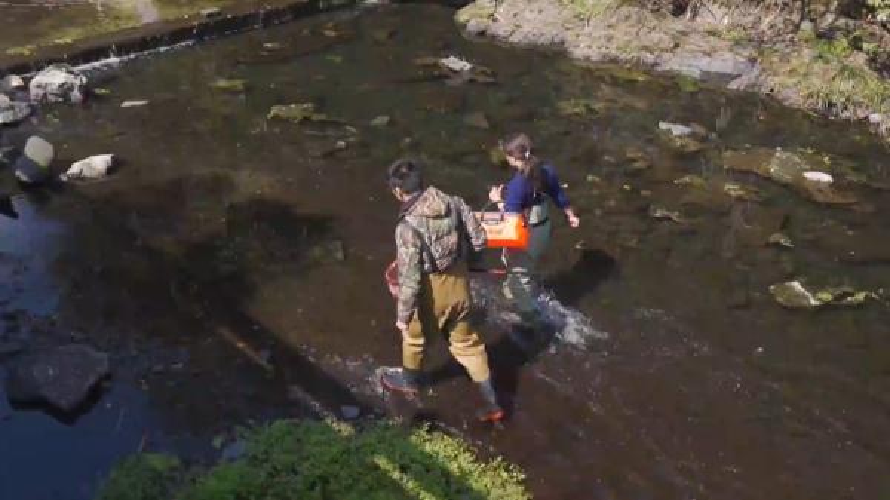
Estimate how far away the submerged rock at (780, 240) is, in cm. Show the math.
Opposite edges: (766, 240), (794, 244)
Actual span ≈ 36.2 cm
Span in pixels = √((794 − 766)² + (244 − 240)²) = 28 px
Focal length ≈ 810 px
Depth = focal length × actual span ÷ span in pixels = 810 × 36.2 ÷ 28 = 1047.2 cm
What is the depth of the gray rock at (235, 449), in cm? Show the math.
Opposite edges: (220, 459), (245, 440)
Actual span ≈ 26.2 cm
Span in pixels = √((245 − 220)² + (459 − 440)²) = 31 px
Depth = focal length × actual span ÷ span in pixels = 810 × 26.2 ÷ 31 = 684.6 cm
